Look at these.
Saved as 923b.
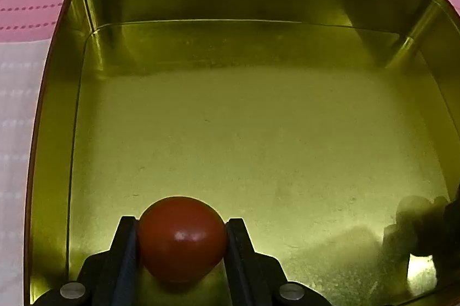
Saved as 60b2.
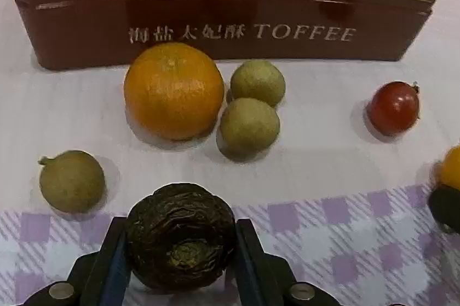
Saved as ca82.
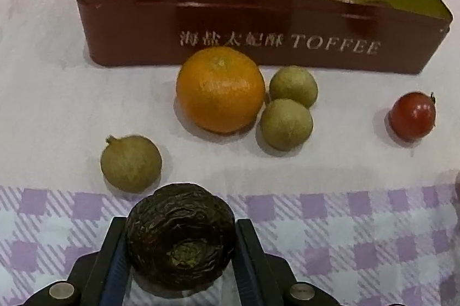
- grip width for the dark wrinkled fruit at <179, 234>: 3.6 centimetres
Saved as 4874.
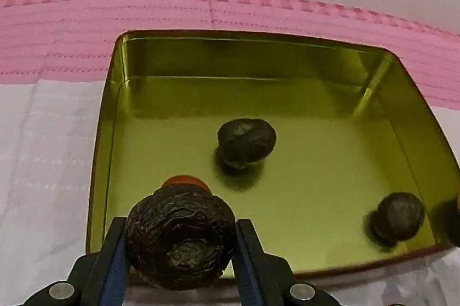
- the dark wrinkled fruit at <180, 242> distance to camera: 10.4 centimetres
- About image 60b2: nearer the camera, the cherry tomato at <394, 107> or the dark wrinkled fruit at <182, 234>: The dark wrinkled fruit
